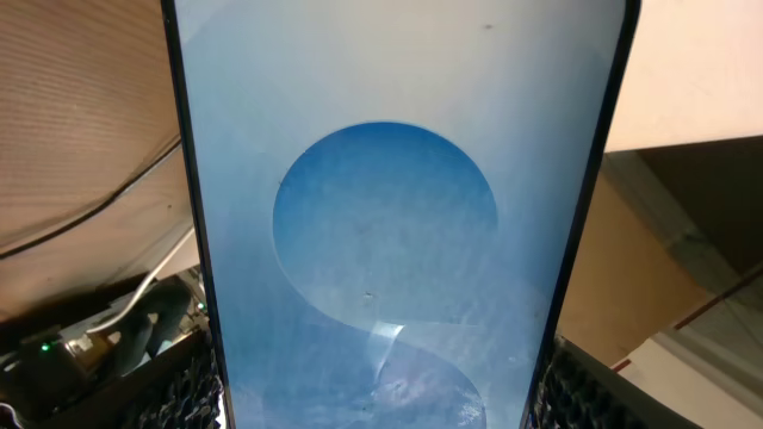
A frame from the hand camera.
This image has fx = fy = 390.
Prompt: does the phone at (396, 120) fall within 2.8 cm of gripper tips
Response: no

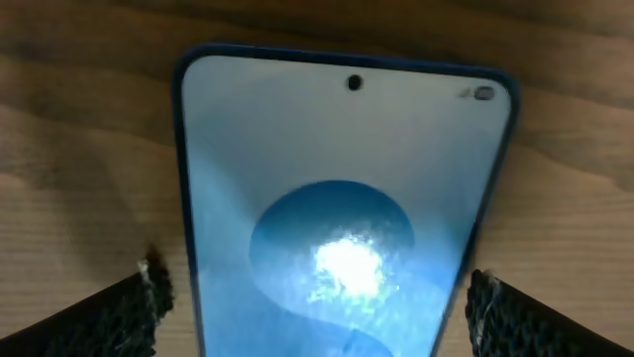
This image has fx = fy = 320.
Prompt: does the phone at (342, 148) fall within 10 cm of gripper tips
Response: yes

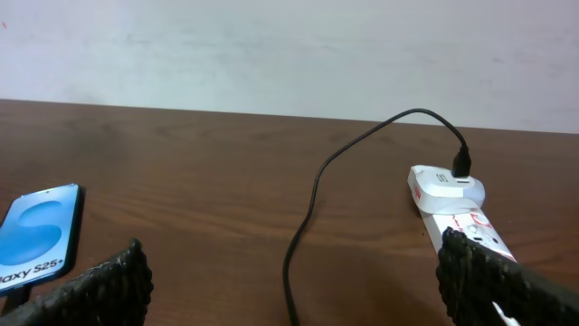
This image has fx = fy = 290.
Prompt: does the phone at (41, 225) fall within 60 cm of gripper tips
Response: yes

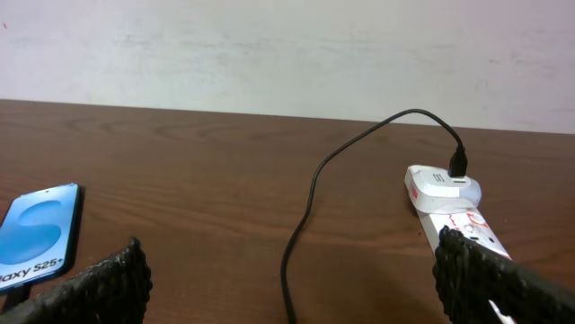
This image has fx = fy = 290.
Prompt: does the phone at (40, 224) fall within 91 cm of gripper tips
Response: yes

